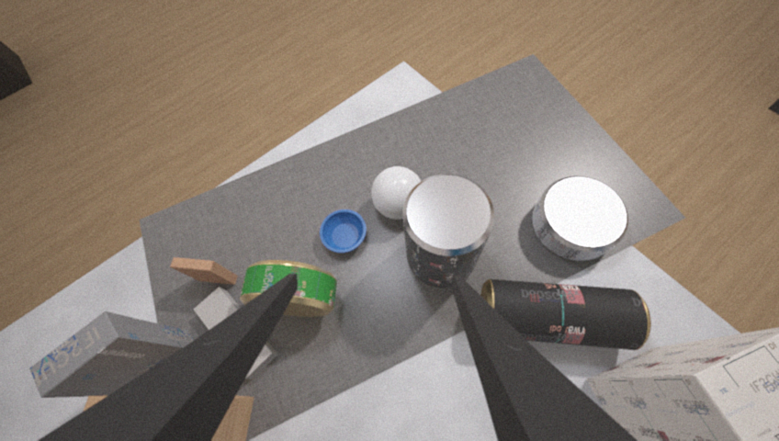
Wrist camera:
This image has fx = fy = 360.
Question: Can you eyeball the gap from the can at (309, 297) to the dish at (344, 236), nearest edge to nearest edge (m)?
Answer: 0.03

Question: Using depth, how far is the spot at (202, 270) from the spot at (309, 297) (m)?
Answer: 0.12

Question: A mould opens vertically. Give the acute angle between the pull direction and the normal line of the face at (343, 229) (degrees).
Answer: 1

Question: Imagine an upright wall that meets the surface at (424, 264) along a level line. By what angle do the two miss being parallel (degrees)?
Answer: 0

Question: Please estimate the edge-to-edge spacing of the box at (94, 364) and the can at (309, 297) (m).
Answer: 0.07

